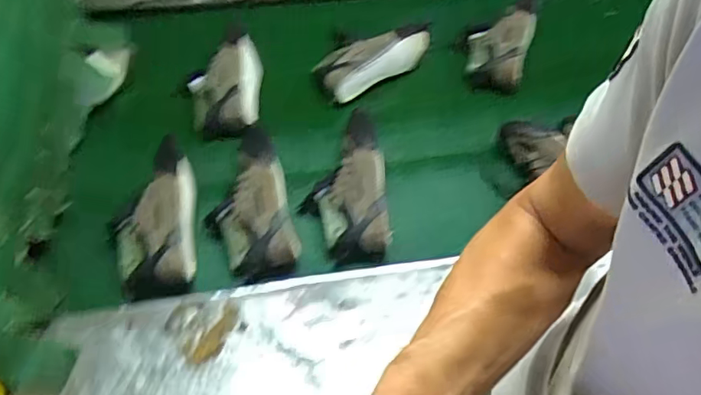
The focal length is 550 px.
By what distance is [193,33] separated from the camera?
1307 mm

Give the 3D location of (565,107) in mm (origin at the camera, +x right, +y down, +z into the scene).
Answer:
(453, -190, 1152)

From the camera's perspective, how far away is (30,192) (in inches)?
35.30

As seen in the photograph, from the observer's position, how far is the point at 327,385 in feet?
2.661

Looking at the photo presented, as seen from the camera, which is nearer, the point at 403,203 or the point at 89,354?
the point at 89,354

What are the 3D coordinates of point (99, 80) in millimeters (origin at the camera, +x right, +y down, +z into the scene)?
(-510, -238, 1110)

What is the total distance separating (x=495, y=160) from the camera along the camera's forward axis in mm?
1073

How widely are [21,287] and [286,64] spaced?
82.8cm

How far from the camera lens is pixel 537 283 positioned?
0.413m

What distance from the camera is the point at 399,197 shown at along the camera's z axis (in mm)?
1034

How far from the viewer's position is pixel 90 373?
0.785 meters

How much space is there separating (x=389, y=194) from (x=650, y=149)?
75.6 centimetres

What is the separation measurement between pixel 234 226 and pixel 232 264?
0.065 m

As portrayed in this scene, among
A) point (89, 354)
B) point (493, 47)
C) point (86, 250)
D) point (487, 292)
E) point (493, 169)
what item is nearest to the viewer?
point (487, 292)

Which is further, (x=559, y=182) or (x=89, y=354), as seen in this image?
(x=89, y=354)

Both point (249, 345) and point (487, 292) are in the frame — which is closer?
point (487, 292)

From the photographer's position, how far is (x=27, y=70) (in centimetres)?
97.7

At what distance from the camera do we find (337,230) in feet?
3.045

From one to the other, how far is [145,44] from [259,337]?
32.30 inches

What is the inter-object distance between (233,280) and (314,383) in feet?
0.761

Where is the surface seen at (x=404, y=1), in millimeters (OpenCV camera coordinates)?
(128, -466, 1294)

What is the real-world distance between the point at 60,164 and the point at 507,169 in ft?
2.792

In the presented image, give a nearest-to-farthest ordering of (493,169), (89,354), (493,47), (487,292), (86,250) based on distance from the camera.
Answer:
(487,292), (89,354), (86,250), (493,169), (493,47)
